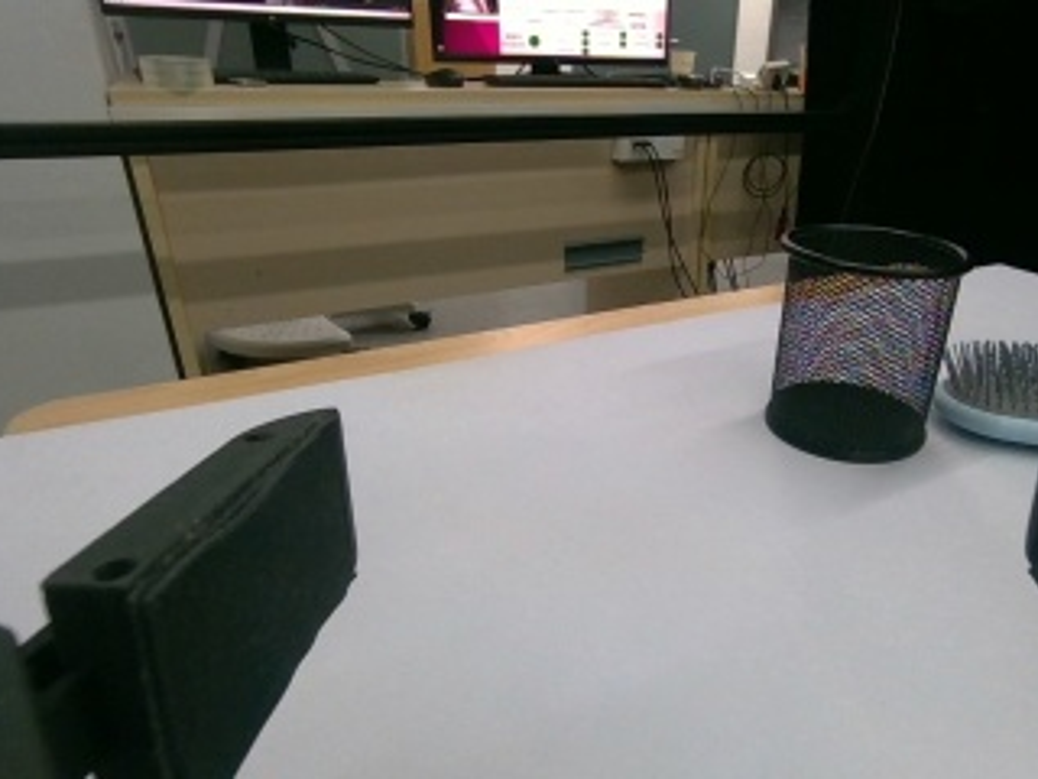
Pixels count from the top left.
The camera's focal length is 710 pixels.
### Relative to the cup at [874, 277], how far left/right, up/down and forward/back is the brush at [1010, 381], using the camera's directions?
4.0 inches right / 1.7 inches down / 2.9 inches forward.

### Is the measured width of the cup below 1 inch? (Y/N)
N.

